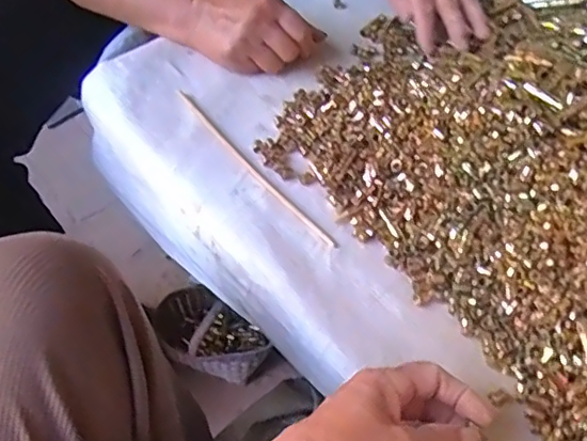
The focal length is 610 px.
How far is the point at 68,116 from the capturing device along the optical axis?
1135mm

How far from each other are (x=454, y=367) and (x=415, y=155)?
0.181 metres

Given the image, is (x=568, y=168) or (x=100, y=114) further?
(x=100, y=114)

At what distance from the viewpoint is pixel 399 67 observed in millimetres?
634

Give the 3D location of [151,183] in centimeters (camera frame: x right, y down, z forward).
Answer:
(-12.8, -3.3, 54.5)

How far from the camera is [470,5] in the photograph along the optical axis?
63.9 cm

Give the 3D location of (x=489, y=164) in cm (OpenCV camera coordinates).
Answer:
(15.8, -4.5, 50.2)

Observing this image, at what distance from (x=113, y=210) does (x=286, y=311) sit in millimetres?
642

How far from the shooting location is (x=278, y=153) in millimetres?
547

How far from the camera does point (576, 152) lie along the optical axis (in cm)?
49.3

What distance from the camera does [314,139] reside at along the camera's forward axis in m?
0.555

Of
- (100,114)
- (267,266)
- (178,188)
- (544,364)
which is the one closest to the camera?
(544,364)

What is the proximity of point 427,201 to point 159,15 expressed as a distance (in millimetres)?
336

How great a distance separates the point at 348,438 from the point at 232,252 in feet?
0.679

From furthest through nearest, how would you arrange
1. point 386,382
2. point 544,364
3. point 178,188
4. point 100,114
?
point 100,114 > point 178,188 > point 544,364 > point 386,382

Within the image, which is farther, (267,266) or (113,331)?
(267,266)

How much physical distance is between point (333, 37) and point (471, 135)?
211mm

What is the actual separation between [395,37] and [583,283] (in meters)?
0.339

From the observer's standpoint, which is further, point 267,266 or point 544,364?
point 267,266

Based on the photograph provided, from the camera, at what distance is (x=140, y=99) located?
22.63 inches

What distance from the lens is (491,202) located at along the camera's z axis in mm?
491

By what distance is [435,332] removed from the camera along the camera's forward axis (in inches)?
17.69

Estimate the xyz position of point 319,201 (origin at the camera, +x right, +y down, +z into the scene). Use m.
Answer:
(0.022, -0.016, 0.517)
